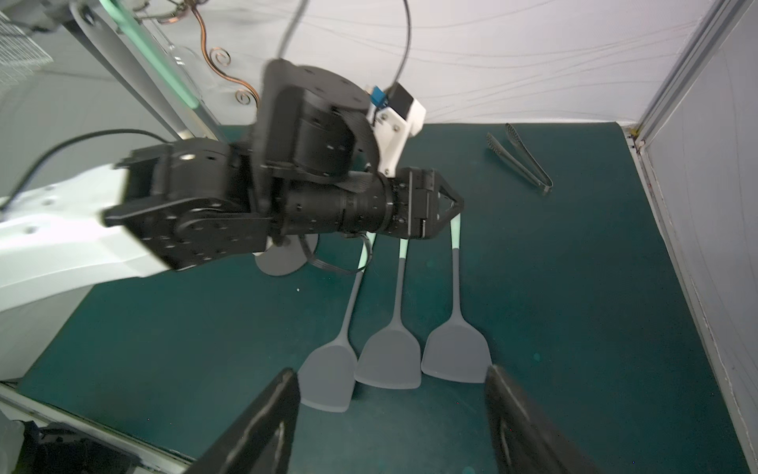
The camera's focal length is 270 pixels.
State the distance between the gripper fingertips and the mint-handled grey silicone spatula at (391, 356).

about 13.0 in

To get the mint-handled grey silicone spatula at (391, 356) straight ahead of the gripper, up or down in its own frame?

down

